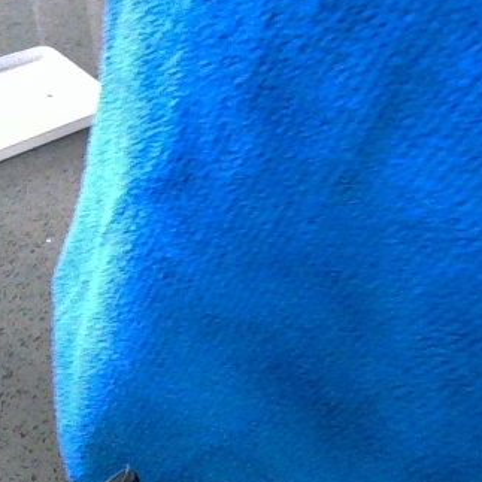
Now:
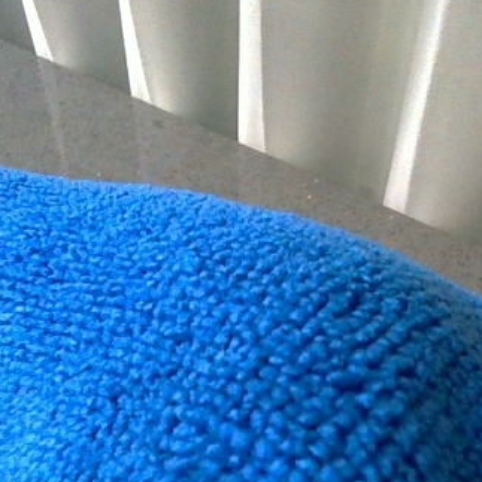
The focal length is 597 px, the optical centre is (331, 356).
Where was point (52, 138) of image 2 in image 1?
hidden
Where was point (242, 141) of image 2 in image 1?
hidden
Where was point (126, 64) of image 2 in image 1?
out of view
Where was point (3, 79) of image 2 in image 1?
out of view
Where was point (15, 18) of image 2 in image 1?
out of view
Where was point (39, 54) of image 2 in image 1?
out of view
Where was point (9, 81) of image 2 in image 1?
out of view
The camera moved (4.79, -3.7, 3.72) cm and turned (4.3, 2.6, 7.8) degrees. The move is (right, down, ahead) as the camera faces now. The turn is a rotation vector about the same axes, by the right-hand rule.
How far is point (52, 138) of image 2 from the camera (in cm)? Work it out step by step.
In image 1: hidden, so can't triangulate
Estimated depth ≈ 57.6 cm
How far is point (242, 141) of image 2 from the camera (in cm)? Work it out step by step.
In image 1: hidden, so can't triangulate
Estimated depth ≈ 59.6 cm
